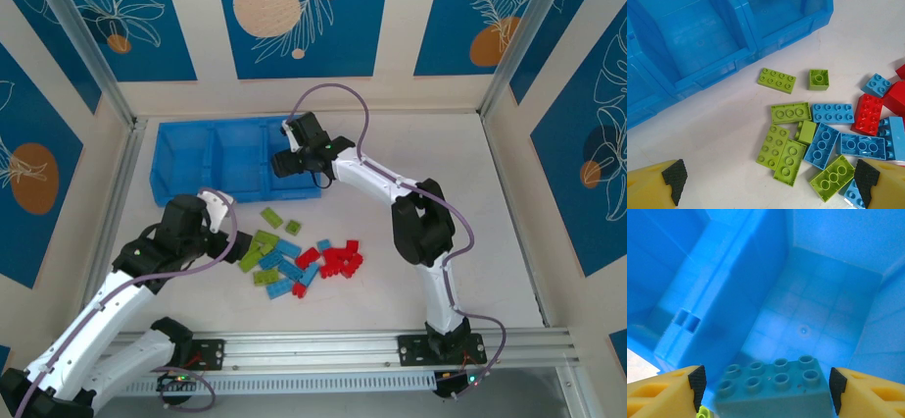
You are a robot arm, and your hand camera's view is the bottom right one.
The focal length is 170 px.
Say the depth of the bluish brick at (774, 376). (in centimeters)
Close to 9.6cm.
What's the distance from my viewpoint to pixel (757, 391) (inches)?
About 3.6in.
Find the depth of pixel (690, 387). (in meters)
The depth is 0.078m.
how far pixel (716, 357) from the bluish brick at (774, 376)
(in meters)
Just about 0.086m.
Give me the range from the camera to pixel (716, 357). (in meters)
The camera is 0.164m from pixel (716, 357).
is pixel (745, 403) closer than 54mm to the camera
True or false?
false
